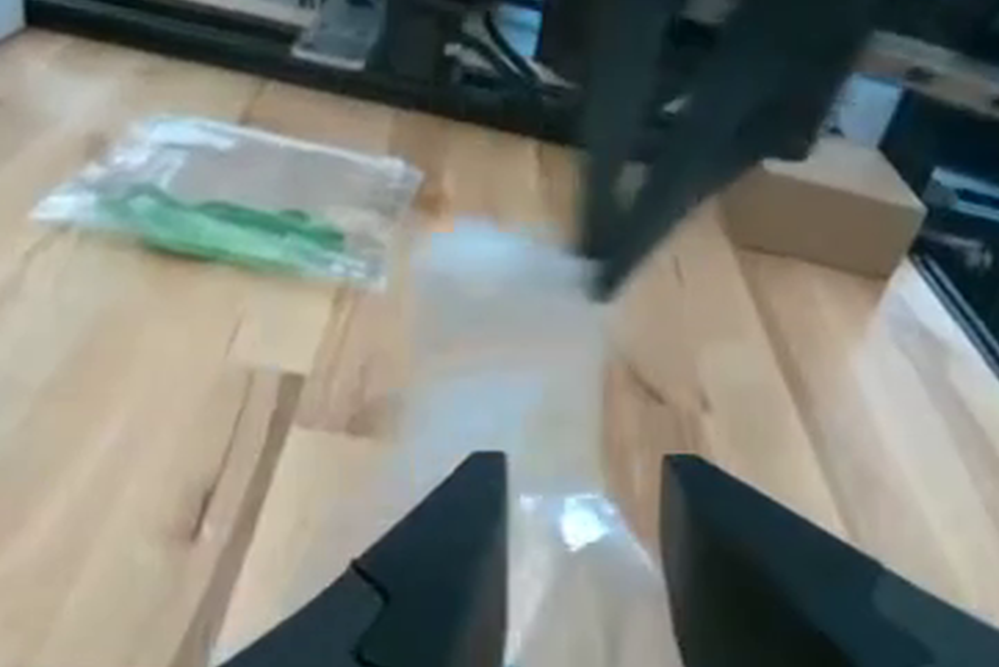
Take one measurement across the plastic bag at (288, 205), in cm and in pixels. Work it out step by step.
Physical span: about 16.2 cm
Edge pixels: (88, 165), (398, 227)
Span in pixels = sqrt((398 - 88)^2 + (227 - 165)^2) = 316 px
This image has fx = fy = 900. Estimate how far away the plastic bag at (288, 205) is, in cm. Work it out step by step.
Depth = focal length * physical span / span in pixels = 900 * 16.2 / 316 = 46.1 cm
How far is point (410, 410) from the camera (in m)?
0.36
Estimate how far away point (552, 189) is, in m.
0.57
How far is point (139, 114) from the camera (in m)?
0.53
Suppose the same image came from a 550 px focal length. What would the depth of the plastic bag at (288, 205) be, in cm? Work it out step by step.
Depth = focal length * physical span / span in pixels = 550 * 16.2 / 316 = 28.2 cm
